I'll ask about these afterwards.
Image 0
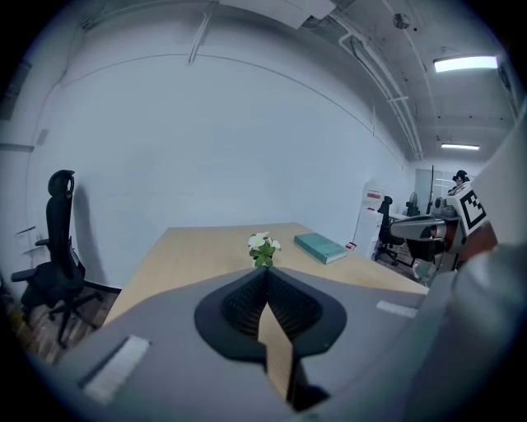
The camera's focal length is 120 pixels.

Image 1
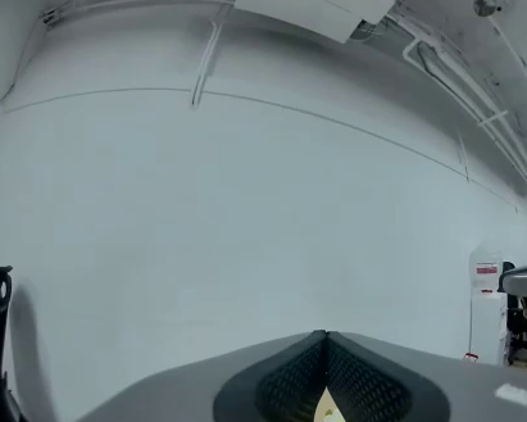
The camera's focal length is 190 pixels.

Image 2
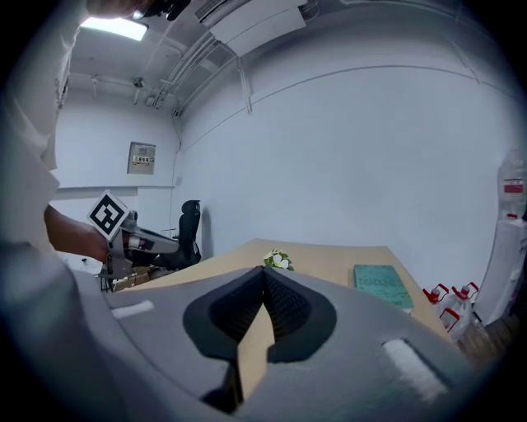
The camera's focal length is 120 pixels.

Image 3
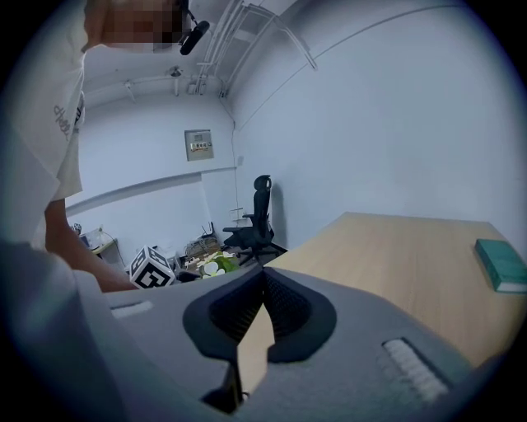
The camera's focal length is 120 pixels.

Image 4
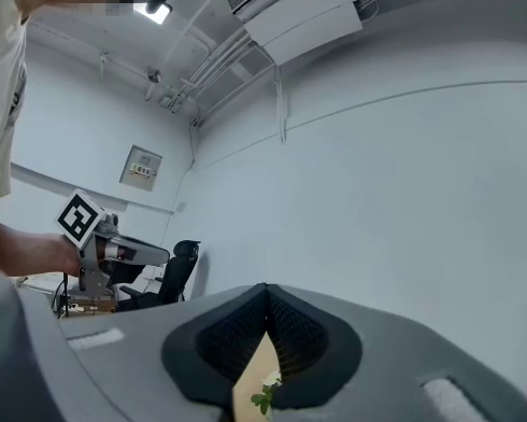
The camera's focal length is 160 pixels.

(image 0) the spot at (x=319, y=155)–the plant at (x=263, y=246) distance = 108.0 centimetres
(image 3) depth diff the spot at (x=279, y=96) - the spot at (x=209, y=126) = -72.7 centimetres
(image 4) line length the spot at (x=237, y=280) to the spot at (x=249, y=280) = 12.8 centimetres
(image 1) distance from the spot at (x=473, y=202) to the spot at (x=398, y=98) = 133.8 centimetres
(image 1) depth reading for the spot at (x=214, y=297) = 74.9 centimetres
